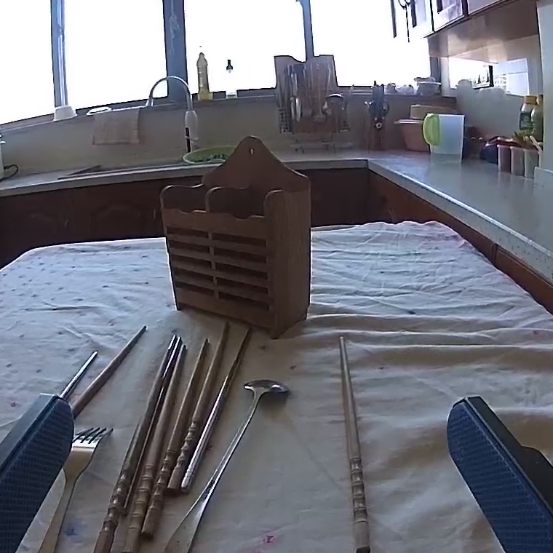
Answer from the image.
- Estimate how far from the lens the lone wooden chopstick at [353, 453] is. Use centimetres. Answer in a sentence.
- The lone wooden chopstick at [353, 453] is at a depth of 26.2 cm.
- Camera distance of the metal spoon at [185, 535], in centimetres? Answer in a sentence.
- The distance from the camera to the metal spoon at [185, 535] is 20.9 cm.
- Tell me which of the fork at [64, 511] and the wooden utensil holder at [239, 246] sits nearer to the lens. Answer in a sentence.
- In this photo, of the fork at [64, 511] and the wooden utensil holder at [239, 246], the one closer to the camera is the fork.
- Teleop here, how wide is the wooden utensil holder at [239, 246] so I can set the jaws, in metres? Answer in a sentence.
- The wooden utensil holder at [239, 246] is approximately 0.157 m in width.
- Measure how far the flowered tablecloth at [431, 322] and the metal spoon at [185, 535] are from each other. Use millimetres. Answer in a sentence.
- The distance of the flowered tablecloth at [431, 322] from the metal spoon at [185, 535] is about 313 mm.
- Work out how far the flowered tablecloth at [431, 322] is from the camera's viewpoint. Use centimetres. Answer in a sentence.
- Measured from the camera, the flowered tablecloth at [431, 322] is 42.1 cm away.
